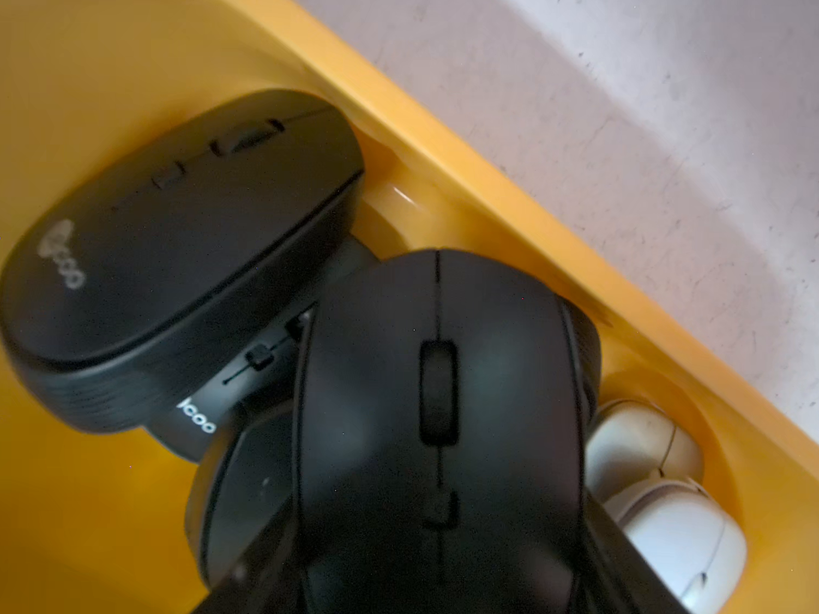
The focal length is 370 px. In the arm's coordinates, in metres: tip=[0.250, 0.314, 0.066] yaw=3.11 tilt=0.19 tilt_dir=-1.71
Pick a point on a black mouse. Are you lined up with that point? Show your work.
Black mouse: pixel (433, 423)
Spot straight below the gripper: (449, 388)
Error right in the picture ≈ -0.004 m
Error up in the picture ≈ 0.032 m (measured parallel to the ground, though from here the point appears below the landing spot)
Picture right, in the arm's axes = (cos(yaw), sin(yaw)) = (cos(3.11), sin(3.11)) = (-1.000, 0.032)
Picture up, in the arm's axes = (-sin(yaw), cos(yaw)) = (-0.032, -1.000)
Move = error right × picture right + error up × picture up = -0.004 × (-1.000, 0.032) + 0.032 × (-0.032, -1.000) = (0.003, -0.032) m
Goal = tip + move = (0.250, 0.314) + (0.003, -0.032) = (0.253, 0.282) m
Length of the move = √(0.003² + (-0.032)²) = 0.032 m
Lined up (within 0.02 m)? 0.032 ≥ 0.02, so no
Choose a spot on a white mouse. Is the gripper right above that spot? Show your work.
White mouse: pixel (673, 530)
Spot straight below the gripper: (449, 388)
Error right in the picture ≈ 0.070 m
Error up in the picture ≈ -0.022 m
Picture right, in the arm's axes = (cos(yaw), sin(yaw)) = (cos(3.11), sin(3.11)) = (-1.000, 0.032)
Picture up, in the arm's axes = (-sin(yaw), cos(yaw)) = (-0.032, -1.000)
Move = error right × picture right + error up × picture up = 0.070 × (-1.000, 0.032) + (-0.022) × (-0.032, -1.000) = (-0.069, 0.024) m
Goal = tip + move = (0.250, 0.314) + (-0.069, 0.024) = (0.181, 0.338) m
Length of the move = √((-0.069)² + 0.024²) = 0.073 m
Lined up (within 0.02 m)? 0.073 ≥ 0.02, so no
